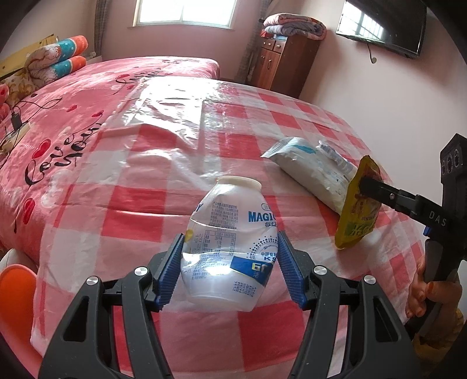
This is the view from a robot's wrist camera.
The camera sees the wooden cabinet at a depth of 50 inches.
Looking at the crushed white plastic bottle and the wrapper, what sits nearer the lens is the crushed white plastic bottle.
